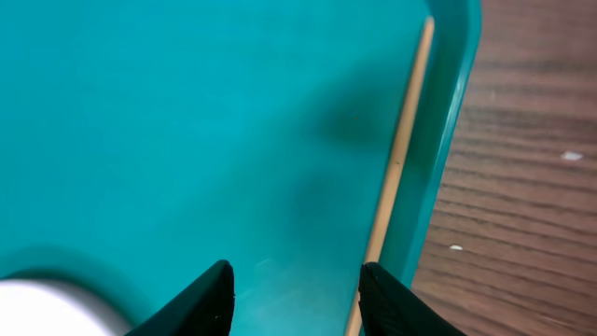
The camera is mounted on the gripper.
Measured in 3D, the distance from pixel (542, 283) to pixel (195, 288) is 0.16m.
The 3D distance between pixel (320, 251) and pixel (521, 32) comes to 0.14m.
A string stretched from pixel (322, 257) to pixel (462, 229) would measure 0.07m.
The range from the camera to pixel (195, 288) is 0.07m.
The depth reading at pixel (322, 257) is 0.16m.
